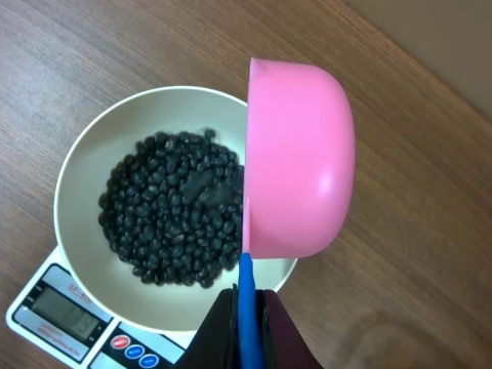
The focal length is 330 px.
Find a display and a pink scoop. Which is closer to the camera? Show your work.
Display: pixel (51, 306), depth ≈ 27.1 cm
Pink scoop: pixel (299, 168), depth ≈ 10.7 cm
Comparison: 10.7 < 27.1
Answer: pink scoop
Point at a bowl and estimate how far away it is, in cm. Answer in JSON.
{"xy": [163, 309], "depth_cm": 23.9}
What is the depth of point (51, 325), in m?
0.269
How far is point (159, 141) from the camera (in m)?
0.274
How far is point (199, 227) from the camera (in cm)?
27.0
